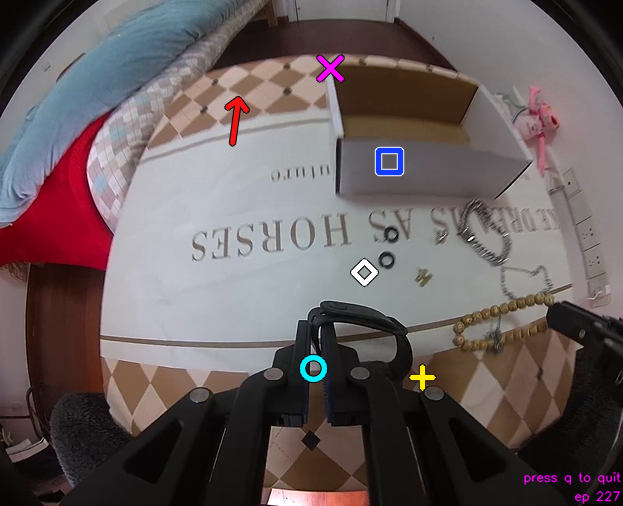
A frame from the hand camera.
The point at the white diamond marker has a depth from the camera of 7.3 in.
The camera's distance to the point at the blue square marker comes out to 6.3 in.
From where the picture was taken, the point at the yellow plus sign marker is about 6.2 in away.
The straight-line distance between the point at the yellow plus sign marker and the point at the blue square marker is 6.6 in.
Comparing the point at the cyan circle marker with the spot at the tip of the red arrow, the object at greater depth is the spot at the tip of the red arrow.
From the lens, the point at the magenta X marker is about 6.5 in away.
